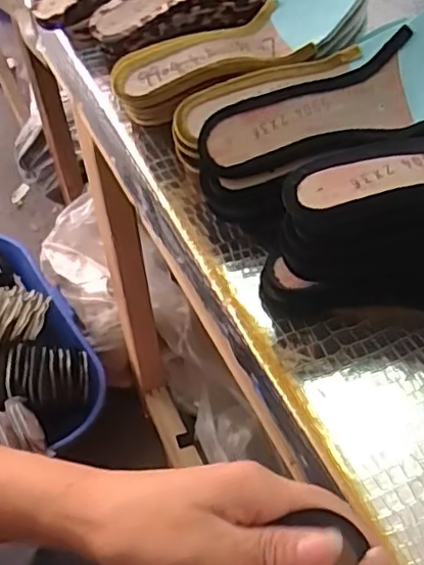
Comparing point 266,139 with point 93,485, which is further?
point 266,139

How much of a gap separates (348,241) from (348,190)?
3.3 cm

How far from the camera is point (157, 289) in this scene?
99.4cm

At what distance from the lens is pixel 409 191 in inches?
13.62

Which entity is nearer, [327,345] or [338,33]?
[327,345]

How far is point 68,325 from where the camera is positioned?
114.4 cm

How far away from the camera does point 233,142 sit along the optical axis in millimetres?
440

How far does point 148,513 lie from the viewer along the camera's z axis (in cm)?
26.1

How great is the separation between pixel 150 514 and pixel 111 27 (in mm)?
451

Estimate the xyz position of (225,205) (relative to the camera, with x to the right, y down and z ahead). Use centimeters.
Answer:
(1.0, -5.5, 44.4)

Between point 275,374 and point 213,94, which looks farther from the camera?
point 213,94

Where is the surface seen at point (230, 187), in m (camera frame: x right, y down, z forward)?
(0.013, -0.067, 0.437)

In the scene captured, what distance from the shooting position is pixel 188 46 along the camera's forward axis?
0.512m

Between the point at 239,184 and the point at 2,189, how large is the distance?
1246 mm

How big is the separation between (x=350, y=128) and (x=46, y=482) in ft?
0.982

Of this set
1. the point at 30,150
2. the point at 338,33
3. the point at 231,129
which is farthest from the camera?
the point at 30,150

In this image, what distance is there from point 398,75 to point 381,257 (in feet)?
0.481

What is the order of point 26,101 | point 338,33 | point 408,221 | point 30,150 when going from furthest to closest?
point 26,101
point 30,150
point 338,33
point 408,221

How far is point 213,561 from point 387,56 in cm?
35.8

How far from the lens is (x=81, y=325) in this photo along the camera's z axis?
113.2cm

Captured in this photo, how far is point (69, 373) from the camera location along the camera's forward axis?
1.009 metres

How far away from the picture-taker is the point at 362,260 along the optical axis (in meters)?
0.382

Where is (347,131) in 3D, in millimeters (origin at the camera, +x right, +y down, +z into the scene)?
(94, -104, 424)
